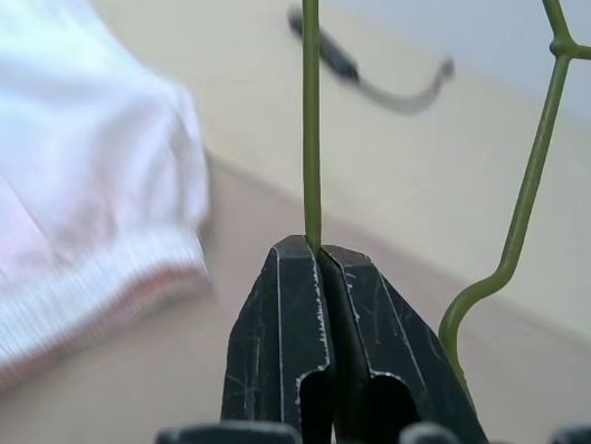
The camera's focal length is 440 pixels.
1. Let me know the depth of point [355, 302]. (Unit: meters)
It's about 0.069 m away.
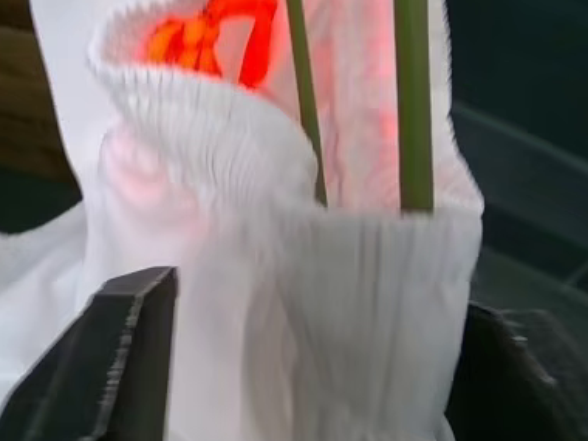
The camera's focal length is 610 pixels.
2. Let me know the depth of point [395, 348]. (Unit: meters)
It's about 0.071 m away.
